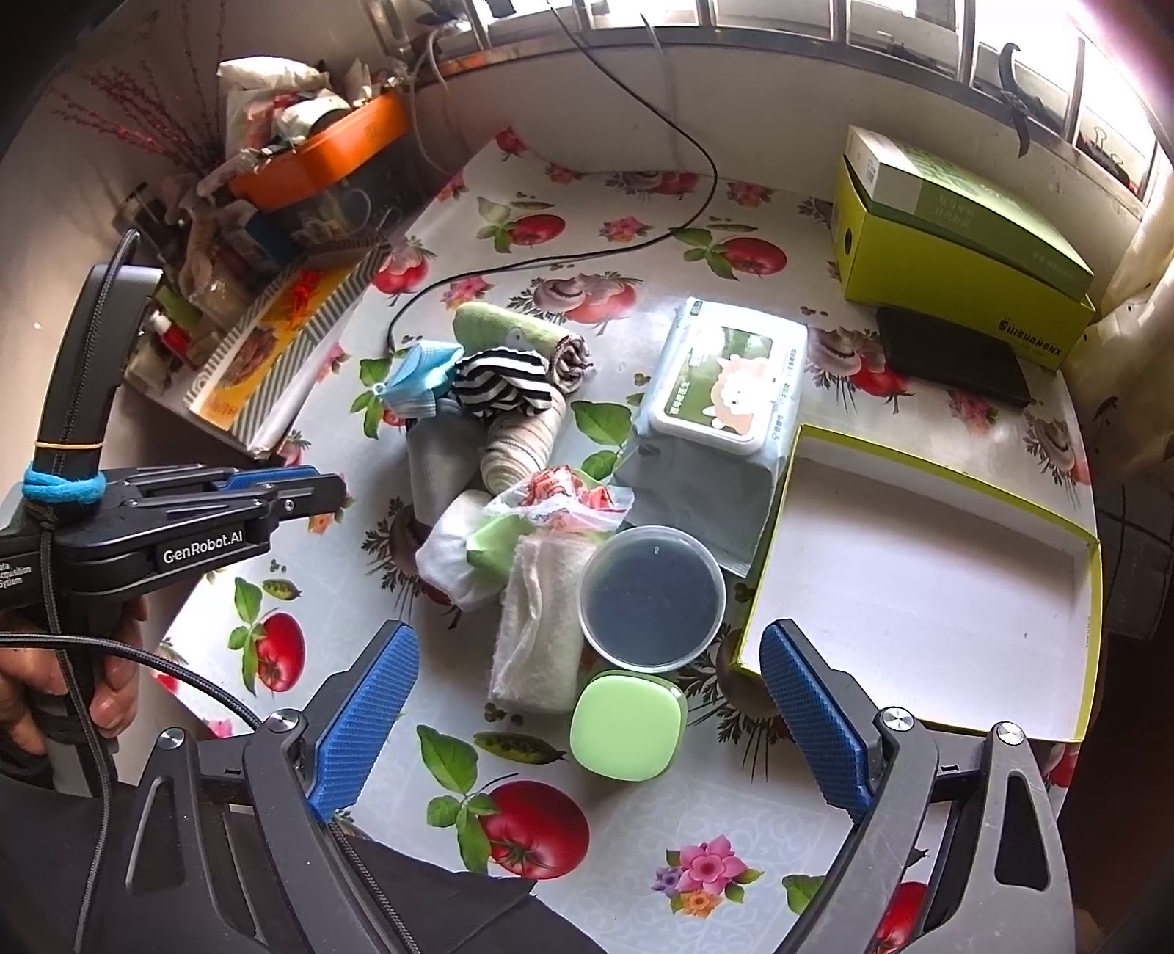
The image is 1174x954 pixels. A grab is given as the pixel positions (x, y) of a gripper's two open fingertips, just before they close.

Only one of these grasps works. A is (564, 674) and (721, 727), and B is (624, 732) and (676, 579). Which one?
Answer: A

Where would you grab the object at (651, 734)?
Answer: [[571, 650], [734, 657]]

